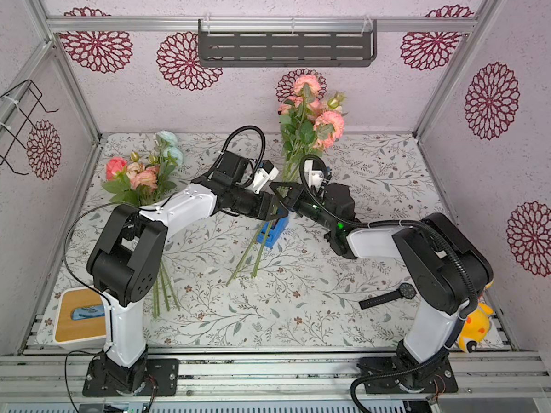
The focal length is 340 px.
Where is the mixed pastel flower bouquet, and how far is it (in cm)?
(146, 178), 100.9 cm
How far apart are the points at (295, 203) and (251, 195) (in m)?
0.108
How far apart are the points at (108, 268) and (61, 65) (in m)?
0.761
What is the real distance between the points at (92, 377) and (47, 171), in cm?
56.1
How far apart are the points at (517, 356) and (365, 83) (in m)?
0.825
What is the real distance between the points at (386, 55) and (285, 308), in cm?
79.4
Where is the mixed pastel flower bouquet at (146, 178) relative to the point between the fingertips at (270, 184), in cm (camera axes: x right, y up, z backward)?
-35.7, 1.2, -10.3
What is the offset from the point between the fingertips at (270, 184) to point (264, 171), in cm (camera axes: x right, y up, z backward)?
-1.9, 3.5, 6.2
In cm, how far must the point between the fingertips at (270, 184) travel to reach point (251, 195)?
10.3
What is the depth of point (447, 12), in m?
0.943
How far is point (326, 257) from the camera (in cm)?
94.1
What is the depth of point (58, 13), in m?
0.936
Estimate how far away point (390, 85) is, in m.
1.136
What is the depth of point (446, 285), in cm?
48.8
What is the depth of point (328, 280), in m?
0.899
